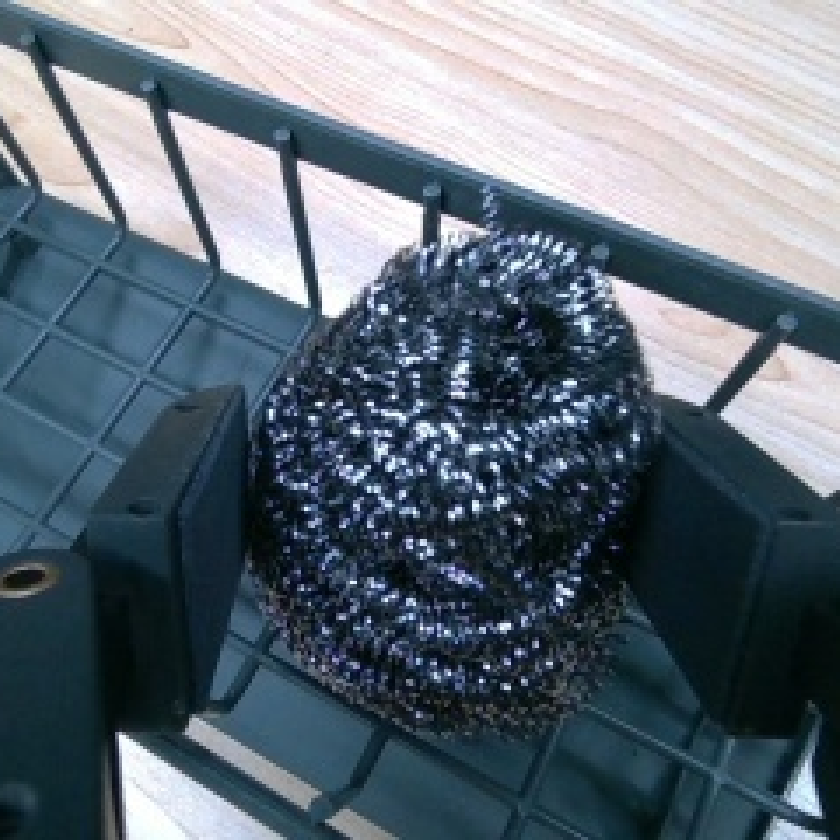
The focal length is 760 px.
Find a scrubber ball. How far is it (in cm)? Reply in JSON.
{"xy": [463, 428], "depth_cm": 8.2}
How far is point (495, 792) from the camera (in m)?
0.141
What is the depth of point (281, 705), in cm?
16.5
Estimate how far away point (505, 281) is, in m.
0.089
